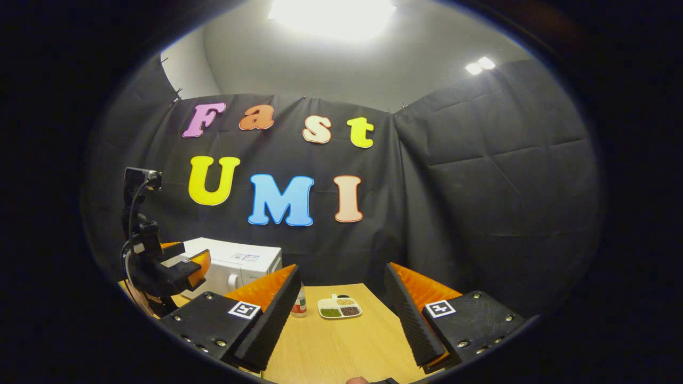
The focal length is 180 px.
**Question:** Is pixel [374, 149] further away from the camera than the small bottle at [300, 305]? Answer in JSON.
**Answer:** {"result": true}

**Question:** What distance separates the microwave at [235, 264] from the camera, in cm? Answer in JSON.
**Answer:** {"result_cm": 39.4}

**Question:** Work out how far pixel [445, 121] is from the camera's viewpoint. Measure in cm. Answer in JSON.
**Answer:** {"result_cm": 68.8}

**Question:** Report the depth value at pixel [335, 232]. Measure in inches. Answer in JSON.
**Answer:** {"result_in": 36.9}

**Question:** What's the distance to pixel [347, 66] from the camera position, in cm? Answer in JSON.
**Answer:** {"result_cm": 153.9}

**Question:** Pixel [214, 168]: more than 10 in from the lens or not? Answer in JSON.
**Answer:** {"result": true}

